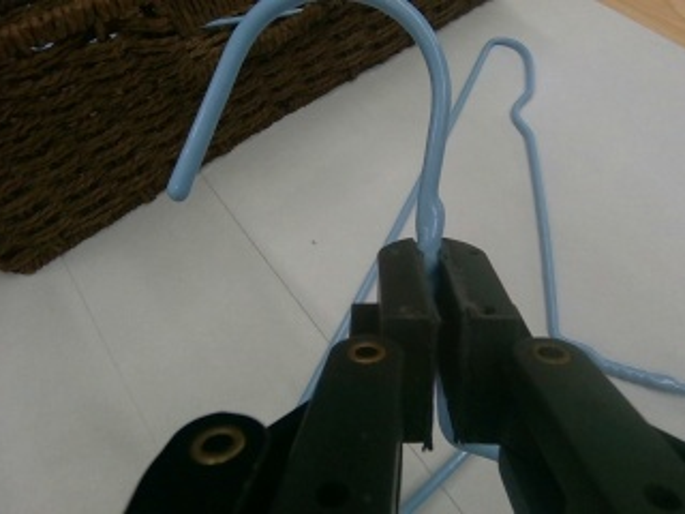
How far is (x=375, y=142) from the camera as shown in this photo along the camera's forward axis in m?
0.29

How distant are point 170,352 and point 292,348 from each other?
0.207 feet

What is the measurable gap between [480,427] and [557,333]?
16.0 centimetres

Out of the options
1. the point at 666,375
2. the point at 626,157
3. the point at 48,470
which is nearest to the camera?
the point at 666,375

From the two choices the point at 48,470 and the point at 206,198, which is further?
the point at 206,198

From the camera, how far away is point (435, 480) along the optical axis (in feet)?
0.64

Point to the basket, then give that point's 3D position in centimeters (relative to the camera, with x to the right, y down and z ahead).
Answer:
(69, 140), at (-13.4, -5.8, 24.1)

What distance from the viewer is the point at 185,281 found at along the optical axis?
0.862 ft

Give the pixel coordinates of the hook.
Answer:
[435,99]

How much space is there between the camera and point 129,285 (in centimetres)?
26.7

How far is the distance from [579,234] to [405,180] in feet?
0.33

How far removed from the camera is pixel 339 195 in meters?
0.27

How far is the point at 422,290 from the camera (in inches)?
3.19

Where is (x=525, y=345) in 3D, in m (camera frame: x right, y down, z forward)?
(0.028, 0.014, 0.069)

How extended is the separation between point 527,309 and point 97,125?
0.763 ft

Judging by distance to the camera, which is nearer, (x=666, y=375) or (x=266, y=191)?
(x=666, y=375)

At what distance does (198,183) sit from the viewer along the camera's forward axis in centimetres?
29.3

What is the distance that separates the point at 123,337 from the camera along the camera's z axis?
0.829 ft

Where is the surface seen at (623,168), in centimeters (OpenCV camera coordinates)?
(16.1, -5.1, 25.2)
